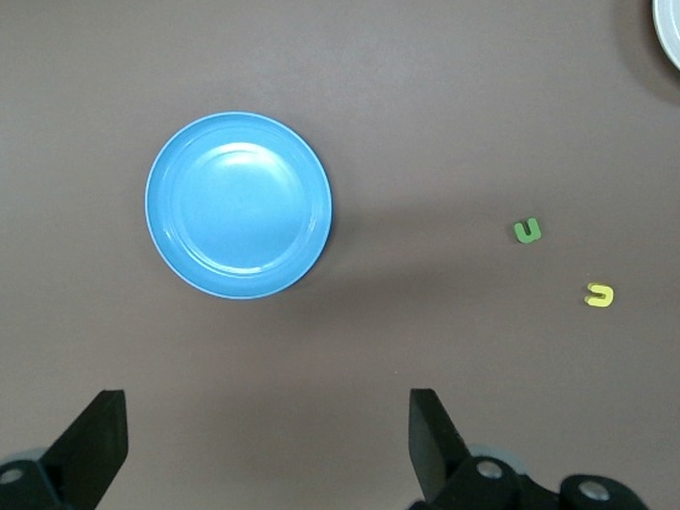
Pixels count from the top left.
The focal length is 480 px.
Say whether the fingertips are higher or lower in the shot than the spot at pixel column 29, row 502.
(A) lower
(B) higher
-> B
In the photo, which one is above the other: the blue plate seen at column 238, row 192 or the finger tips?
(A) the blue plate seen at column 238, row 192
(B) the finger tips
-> A
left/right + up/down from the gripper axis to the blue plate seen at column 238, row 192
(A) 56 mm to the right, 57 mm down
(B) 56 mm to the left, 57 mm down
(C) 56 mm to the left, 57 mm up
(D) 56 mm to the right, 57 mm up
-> C
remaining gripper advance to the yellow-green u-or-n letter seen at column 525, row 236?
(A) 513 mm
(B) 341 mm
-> B
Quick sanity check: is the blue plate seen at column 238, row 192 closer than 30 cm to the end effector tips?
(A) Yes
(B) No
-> B
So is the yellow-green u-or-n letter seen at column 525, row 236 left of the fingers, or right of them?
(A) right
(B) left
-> A
